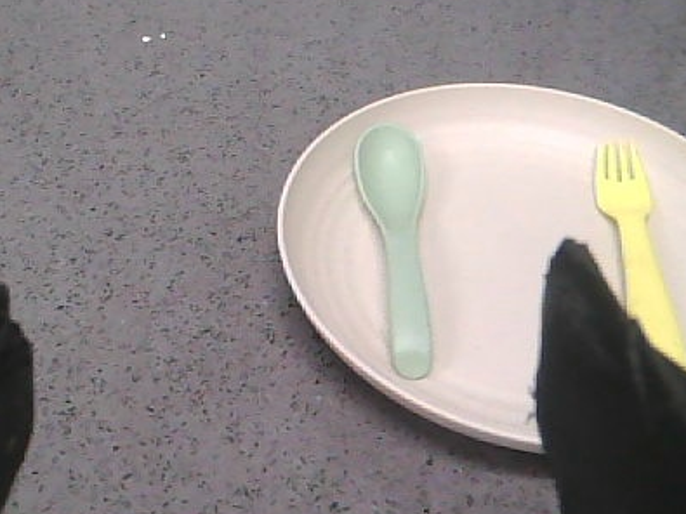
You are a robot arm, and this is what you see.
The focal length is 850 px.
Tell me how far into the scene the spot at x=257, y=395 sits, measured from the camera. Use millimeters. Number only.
356
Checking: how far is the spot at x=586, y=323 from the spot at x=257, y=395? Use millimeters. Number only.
270
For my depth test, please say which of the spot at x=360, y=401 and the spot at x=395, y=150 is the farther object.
spot at x=395, y=150
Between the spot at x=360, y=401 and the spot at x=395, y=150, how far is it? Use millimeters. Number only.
138
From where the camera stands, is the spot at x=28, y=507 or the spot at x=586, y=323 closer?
spot at x=586, y=323
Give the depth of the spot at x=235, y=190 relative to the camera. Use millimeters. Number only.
446
